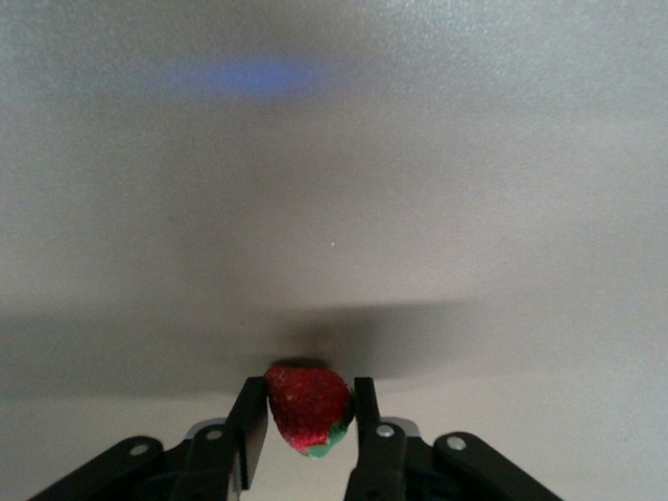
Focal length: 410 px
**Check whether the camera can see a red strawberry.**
yes

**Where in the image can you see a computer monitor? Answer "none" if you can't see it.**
none

